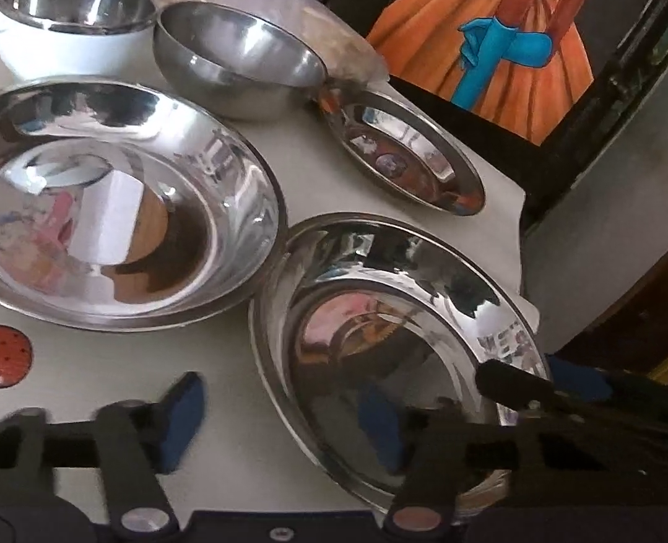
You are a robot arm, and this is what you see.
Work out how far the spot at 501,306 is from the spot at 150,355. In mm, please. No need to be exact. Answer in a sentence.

As the crow flies, the spot at 501,306 to the spot at 150,355 is 186 mm.

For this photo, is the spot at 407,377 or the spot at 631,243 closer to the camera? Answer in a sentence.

Of the spot at 631,243 and the spot at 407,377, the one nearer the lens is the spot at 407,377.

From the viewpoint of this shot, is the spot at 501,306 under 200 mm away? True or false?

false

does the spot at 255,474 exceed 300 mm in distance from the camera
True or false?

false

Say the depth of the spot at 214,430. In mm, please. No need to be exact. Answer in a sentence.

Relative to the camera, the spot at 214,430 sits at a depth of 159 mm.

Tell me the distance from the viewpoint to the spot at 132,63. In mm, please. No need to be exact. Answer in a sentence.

The spot at 132,63 is at a depth of 240 mm.

